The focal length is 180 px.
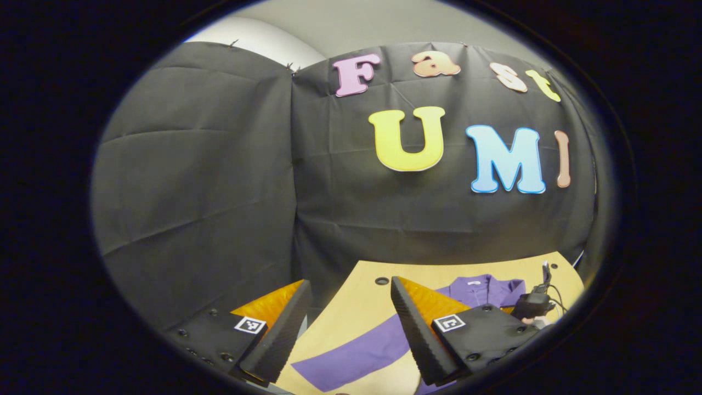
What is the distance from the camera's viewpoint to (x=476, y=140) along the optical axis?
0.58 metres

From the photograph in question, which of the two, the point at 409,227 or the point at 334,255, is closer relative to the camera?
the point at 409,227

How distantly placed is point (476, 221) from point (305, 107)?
48.16 inches

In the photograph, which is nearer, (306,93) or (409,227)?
(409,227)

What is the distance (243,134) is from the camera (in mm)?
697

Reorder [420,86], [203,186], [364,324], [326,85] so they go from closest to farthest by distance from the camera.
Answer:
[364,324]
[203,186]
[420,86]
[326,85]

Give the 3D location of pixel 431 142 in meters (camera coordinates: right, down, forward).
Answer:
(0.367, -0.307, 0.701)

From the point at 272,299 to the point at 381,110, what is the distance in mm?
947

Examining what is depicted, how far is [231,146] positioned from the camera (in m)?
0.64

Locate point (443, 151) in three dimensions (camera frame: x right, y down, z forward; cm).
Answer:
(41.0, -25.4, 67.3)

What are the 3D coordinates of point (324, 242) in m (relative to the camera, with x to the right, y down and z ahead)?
(-0.159, 0.280, 1.027)

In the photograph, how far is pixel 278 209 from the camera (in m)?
0.94

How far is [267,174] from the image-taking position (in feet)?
2.85

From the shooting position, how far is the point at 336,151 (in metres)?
0.92

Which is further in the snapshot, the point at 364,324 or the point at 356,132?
the point at 356,132

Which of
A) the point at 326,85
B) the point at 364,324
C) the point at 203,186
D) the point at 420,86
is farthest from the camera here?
the point at 326,85

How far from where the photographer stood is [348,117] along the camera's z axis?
0.86 m

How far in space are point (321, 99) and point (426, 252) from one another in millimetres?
1155

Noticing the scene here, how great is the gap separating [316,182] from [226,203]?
52.6 centimetres

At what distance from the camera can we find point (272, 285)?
2.666 feet

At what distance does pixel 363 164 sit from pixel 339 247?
544 millimetres

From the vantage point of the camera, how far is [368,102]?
31.68 inches

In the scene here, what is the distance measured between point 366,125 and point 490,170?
65.6 cm
